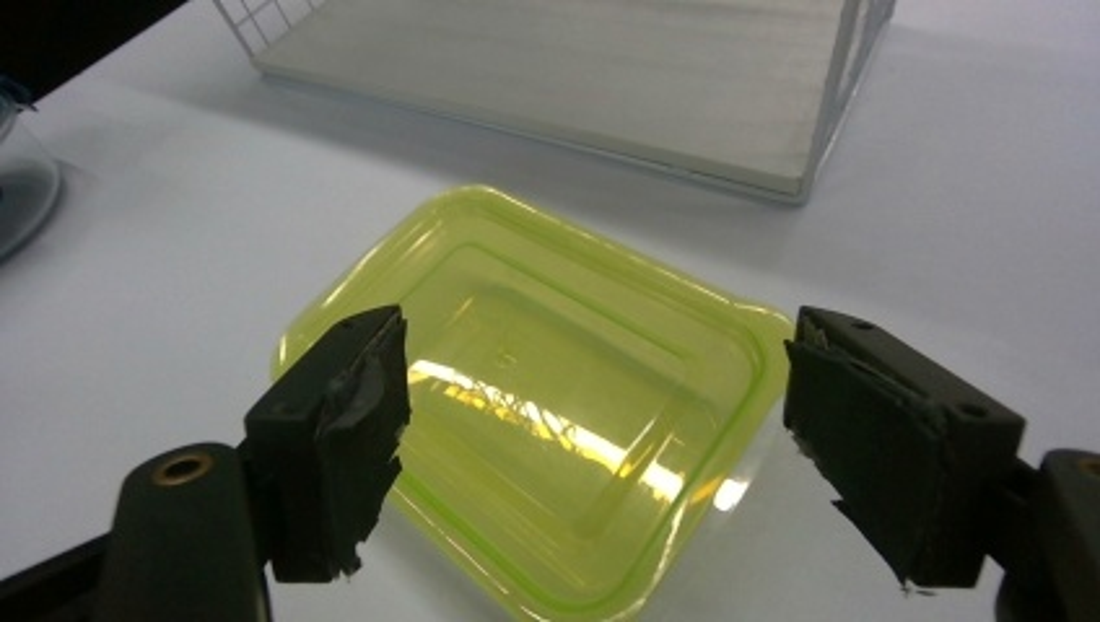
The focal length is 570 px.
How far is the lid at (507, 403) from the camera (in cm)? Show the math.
True size ≈ 10.8 cm
Endpoints: (425, 533), (610, 242)
Size in the image = sqrt((610 - 425)^2 + (533 - 242)^2) = 345 px
Depth = focal length * true size / size in the image = 570 * 10.8 / 345 = 17.8 cm
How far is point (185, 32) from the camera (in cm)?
47.8
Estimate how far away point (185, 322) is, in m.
0.288
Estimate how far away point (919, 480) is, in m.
0.071
